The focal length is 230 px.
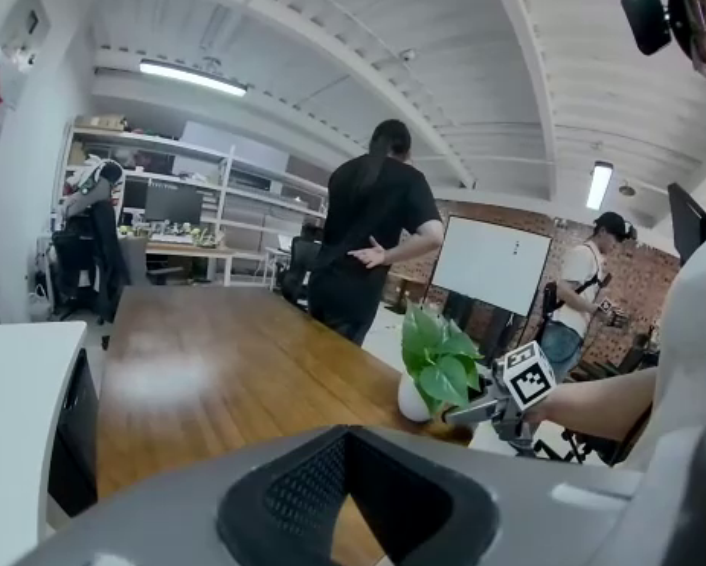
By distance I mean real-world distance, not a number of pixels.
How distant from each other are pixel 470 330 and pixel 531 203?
2484 mm

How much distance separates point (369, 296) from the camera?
39.76 inches

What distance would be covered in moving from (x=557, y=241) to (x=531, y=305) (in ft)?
6.171

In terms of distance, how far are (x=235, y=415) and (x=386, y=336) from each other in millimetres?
2959

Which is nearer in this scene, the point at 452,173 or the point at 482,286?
the point at 482,286

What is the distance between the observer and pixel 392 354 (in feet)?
8.505

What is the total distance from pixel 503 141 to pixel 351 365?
11.753ft

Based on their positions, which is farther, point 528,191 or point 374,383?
point 528,191

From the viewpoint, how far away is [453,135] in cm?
293.0

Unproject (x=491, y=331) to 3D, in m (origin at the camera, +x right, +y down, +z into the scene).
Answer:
(1.722, 0.568, 2.578)

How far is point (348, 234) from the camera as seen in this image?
0.957m

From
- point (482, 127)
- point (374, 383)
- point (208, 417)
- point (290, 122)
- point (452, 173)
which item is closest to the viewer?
point (208, 417)

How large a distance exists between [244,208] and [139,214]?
2.458 meters

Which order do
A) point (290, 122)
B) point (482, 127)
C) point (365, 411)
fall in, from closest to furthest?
point (365, 411) < point (482, 127) < point (290, 122)

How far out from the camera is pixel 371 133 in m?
3.579

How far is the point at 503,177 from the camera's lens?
139.62 inches

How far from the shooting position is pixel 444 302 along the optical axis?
164.39 inches

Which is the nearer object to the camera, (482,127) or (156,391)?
(156,391)

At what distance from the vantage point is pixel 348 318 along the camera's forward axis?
40.04 inches

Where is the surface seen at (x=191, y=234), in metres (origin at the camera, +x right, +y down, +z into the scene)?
(-1.731, -0.569, 2.196)

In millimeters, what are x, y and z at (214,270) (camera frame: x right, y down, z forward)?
(-1840, -199, 2811)

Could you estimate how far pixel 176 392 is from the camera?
0.939 ft

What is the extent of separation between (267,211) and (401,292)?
324.1cm
